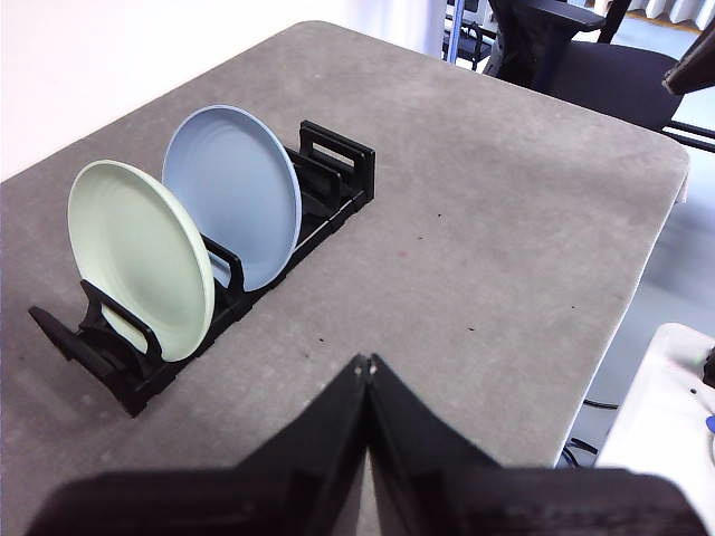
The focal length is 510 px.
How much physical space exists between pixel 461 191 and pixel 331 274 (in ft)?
0.771

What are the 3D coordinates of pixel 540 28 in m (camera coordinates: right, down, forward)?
(0.454, -0.629, 1.332)

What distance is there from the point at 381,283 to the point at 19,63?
21.61 inches

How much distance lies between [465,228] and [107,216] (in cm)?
41.6

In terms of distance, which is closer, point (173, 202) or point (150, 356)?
point (173, 202)

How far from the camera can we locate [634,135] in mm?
802

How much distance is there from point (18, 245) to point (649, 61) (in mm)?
1721

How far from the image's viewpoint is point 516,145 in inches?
30.83

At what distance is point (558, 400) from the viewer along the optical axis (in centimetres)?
50.4

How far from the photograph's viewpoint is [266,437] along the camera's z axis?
0.472 meters

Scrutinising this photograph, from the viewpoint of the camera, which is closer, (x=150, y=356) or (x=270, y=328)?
(x=150, y=356)

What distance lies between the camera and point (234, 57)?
94.9 centimetres

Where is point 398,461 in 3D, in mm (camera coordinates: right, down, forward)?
(5, 31, 82)

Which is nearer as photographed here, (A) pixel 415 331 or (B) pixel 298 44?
(A) pixel 415 331

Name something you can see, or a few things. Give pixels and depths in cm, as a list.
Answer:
- green plate (140, 257): 51.2 cm
- blue plate (236, 195): 56.6 cm
- chair (592, 67): 154.7 cm
- rack (124, 362): 49.7 cm

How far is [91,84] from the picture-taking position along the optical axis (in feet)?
2.459

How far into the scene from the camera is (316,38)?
100.8 centimetres

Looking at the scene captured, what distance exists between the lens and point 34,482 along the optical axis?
444 mm
